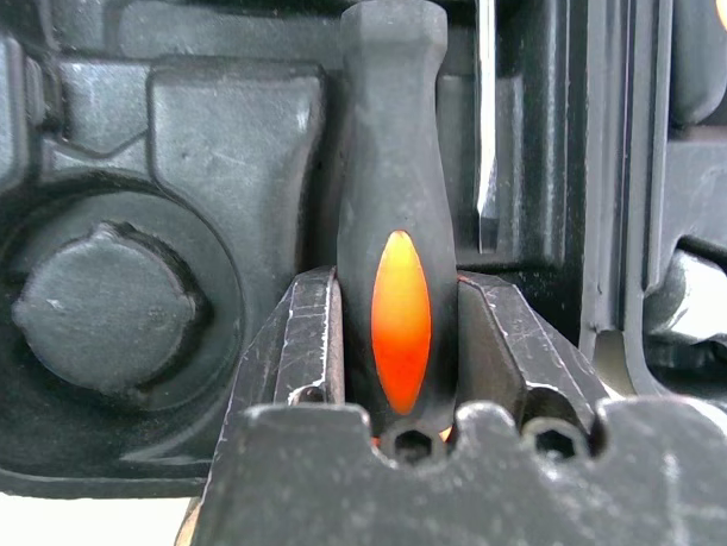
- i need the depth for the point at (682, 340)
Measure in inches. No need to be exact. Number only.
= 5
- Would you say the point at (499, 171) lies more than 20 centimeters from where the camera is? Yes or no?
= No
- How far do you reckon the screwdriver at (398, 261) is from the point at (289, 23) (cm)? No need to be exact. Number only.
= 6
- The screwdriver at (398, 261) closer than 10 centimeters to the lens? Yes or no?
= Yes
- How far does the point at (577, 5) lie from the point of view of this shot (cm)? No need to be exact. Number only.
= 10
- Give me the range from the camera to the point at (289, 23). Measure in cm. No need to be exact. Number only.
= 11
